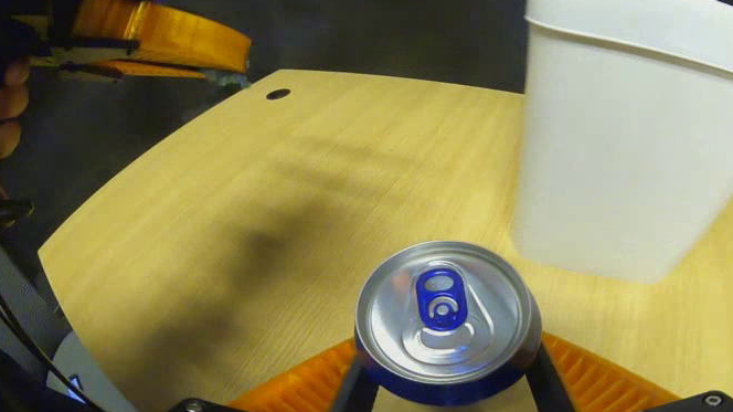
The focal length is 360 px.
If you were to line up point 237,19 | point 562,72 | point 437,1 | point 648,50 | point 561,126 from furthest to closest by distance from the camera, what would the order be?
point 237,19 > point 437,1 > point 561,126 > point 562,72 > point 648,50

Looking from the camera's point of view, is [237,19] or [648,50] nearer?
[648,50]

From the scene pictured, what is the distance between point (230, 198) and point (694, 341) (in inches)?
22.69

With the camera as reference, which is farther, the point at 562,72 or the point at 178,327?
the point at 178,327

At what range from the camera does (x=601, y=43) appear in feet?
0.48

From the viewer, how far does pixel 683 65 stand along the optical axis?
12.1cm

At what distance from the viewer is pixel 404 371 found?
0.326ft

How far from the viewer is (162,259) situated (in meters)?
0.41

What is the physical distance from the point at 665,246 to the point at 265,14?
87.2cm

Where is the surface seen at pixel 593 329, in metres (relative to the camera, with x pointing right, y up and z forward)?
(0.187, -0.126, 0.241)

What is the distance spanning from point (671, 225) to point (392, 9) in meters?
0.57

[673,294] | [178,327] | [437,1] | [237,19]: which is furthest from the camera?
[237,19]

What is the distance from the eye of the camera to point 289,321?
1.029 feet

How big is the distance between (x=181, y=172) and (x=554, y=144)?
57.3cm

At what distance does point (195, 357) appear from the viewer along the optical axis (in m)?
0.30

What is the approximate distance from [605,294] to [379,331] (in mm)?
265

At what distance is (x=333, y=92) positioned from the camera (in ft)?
2.23

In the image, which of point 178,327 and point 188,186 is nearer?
point 178,327

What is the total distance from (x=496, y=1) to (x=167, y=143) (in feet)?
2.30

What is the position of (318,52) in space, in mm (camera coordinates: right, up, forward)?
(-126, 388, 734)

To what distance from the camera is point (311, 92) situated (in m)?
0.70

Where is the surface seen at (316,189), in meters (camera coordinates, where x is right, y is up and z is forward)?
(-0.066, 0.023, 0.456)

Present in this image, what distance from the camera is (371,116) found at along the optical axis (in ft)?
1.89
